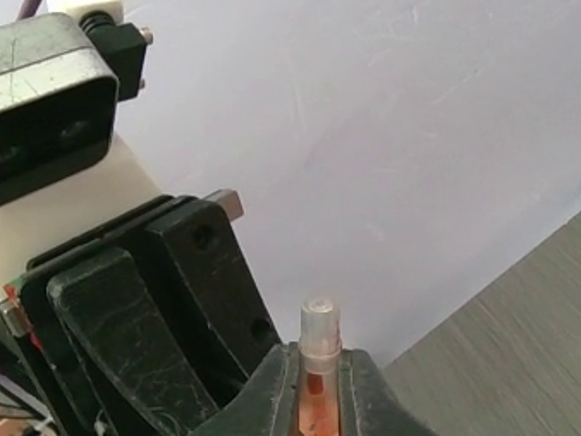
Q1. How far off is the spot at (311, 21) from the spot at (385, 165) (cm)? No need to be exact. Digits only.
A1. 17

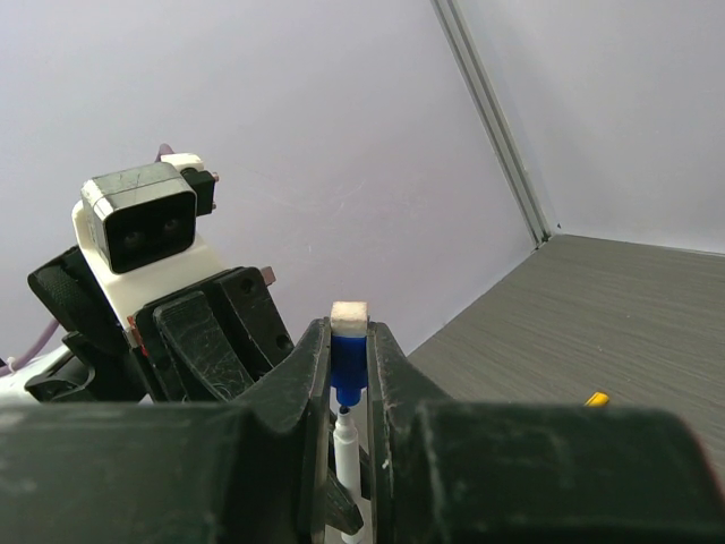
Q2. How far off is the spot at (674, 305) from the spot at (468, 476) (cm)? No need to be exact. Digits only.
A2. 71

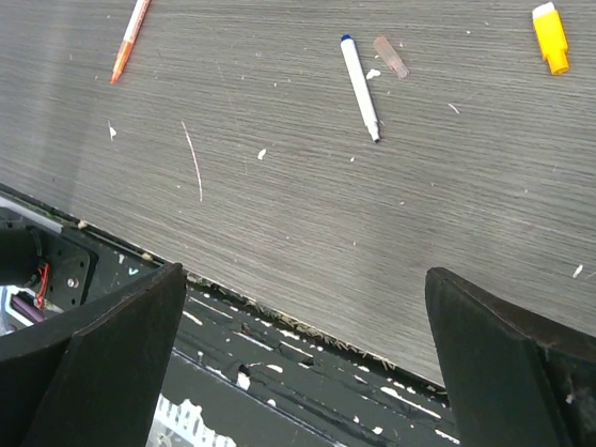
Q3. How far off is the spot at (253, 446) from the spot at (464, 304) (cm)? No need to be exact. Digits only.
A3. 28

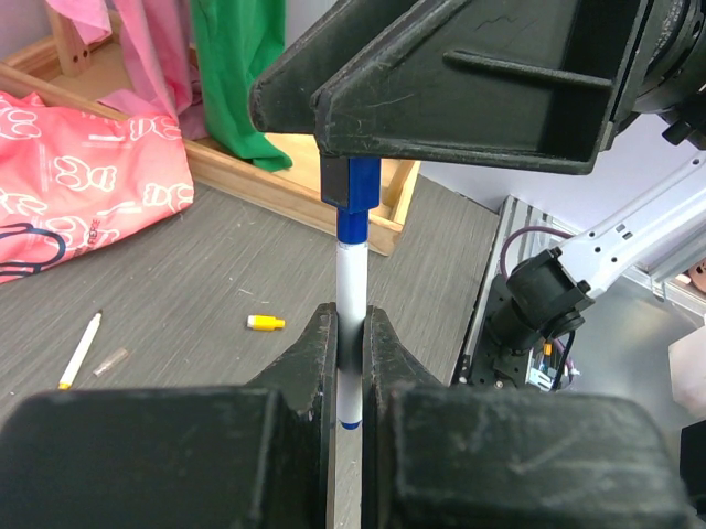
Q4. How far off is the spot at (150, 32) from the spot at (632, 313) (cm)? No need to be exact. Digits only.
A4. 80

